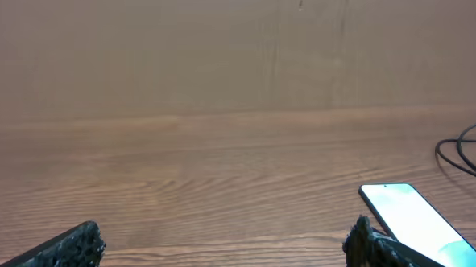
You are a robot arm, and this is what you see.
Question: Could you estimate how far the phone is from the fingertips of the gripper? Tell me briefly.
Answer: Around 31.5 cm to the phone.

